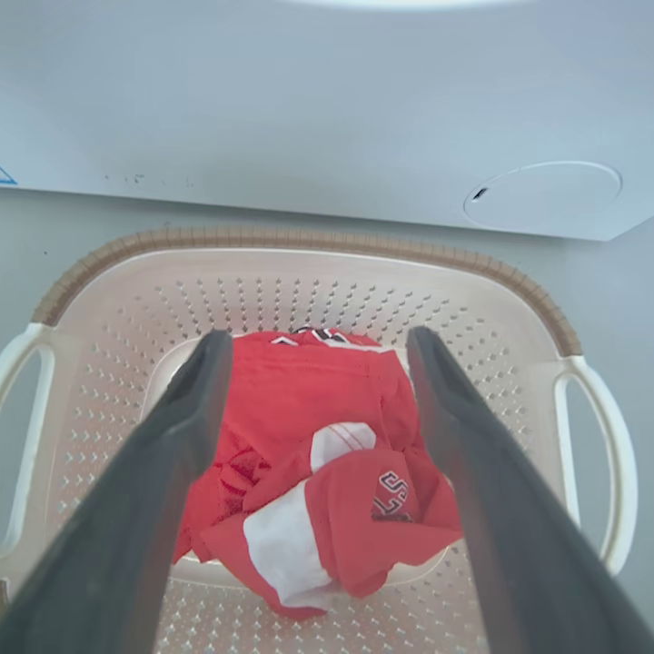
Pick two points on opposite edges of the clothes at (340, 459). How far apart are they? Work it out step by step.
Physical size ~ 19.1 cm
Edges: (295, 619), (375, 341)
Apparent size = sqrt((375 - 295)**2 + (619 - 341)**2) = 289 px
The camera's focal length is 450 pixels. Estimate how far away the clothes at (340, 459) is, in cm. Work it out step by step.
Distance = focal length * physical size / apparent size = 450 * 19.1 / 289 = 29.7 cm
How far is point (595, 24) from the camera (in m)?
0.20
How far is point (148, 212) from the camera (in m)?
0.41
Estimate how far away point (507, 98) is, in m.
0.25
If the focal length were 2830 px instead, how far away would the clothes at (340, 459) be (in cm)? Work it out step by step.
Distance = focal length * physical size / apparent size = 2830 * 19.1 / 289 = 187.0 cm
